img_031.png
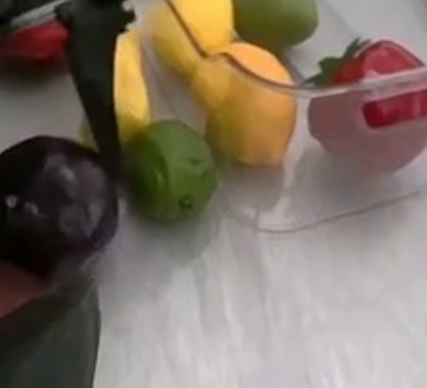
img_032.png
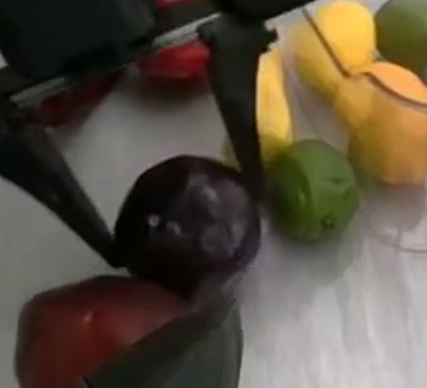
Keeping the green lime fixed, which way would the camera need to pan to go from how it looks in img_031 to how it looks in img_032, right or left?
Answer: Left
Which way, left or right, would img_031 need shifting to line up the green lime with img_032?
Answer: Right
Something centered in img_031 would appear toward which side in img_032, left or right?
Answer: Right
